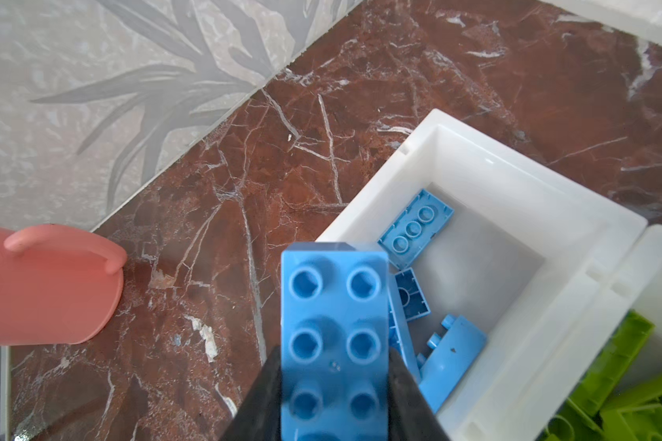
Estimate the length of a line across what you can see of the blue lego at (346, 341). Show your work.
Actual size ≈ 3.1 cm
Edge pixels: (281, 341), (388, 342)
Size in the image = √((388 - 281)² + (342 - 341)²) = 107 px
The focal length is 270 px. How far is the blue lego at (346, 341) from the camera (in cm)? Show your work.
Distance from the camera = focal length · actual size / size in the image = 270 · 3.1 / 107 = 7.8 cm
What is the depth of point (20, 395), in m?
0.294
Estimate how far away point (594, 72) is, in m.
0.239
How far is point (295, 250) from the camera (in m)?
0.082
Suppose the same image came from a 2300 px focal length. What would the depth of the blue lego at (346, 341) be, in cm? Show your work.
Distance from the camera = focal length · actual size / size in the image = 2300 · 3.1 / 107 = 66.6 cm
